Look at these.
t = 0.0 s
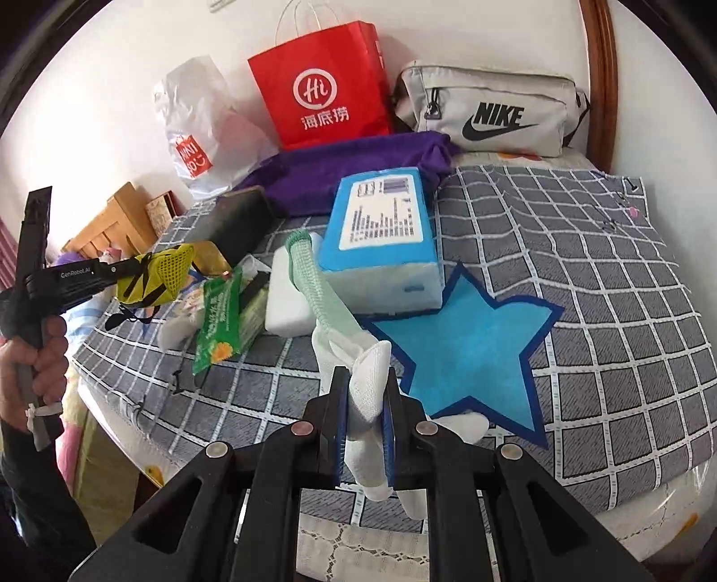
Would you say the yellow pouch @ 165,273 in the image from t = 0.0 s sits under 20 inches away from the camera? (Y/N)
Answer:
Y
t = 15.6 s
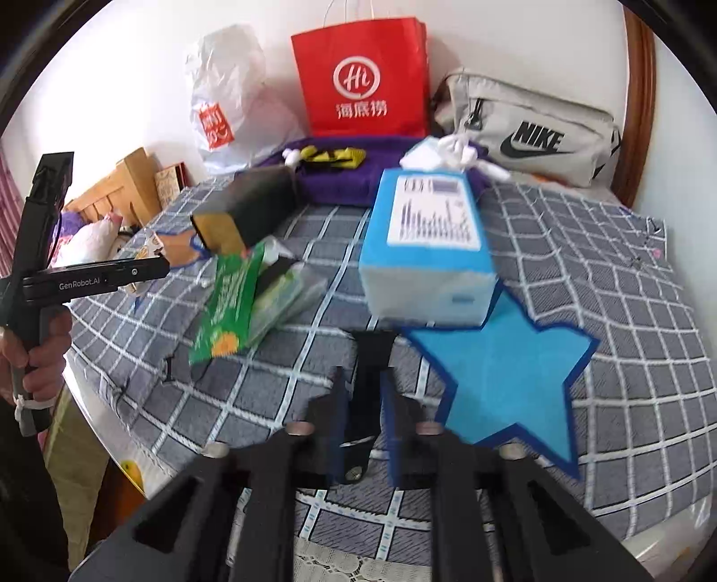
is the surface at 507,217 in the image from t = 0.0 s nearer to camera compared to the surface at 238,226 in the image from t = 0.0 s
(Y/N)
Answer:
Y
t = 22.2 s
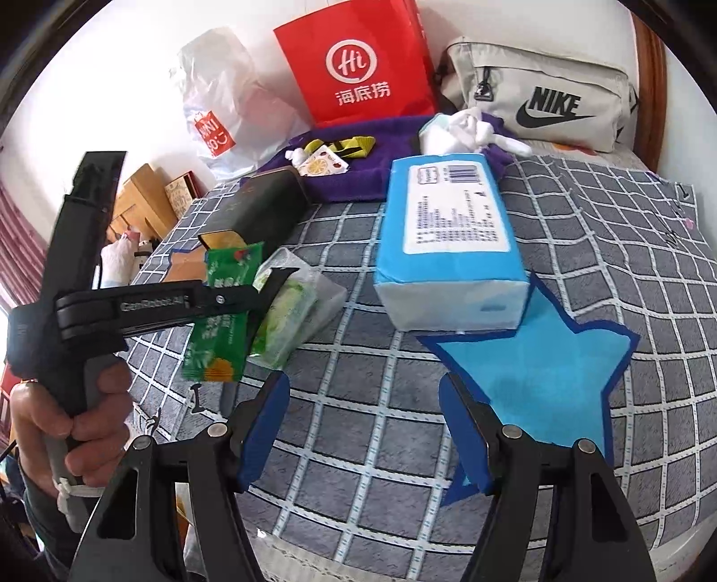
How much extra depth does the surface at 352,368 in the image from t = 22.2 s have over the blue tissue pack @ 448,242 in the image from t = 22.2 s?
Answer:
1.2 inches
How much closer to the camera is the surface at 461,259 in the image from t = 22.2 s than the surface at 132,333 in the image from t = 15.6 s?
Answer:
3.2 inches
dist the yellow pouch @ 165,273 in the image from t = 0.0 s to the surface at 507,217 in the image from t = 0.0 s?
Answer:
13.8 inches
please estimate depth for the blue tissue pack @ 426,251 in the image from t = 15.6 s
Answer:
6.8 inches
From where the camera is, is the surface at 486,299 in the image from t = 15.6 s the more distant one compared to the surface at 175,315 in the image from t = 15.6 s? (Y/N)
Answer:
N
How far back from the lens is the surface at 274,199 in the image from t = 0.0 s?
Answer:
13.9 inches
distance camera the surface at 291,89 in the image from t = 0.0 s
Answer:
15.4 inches
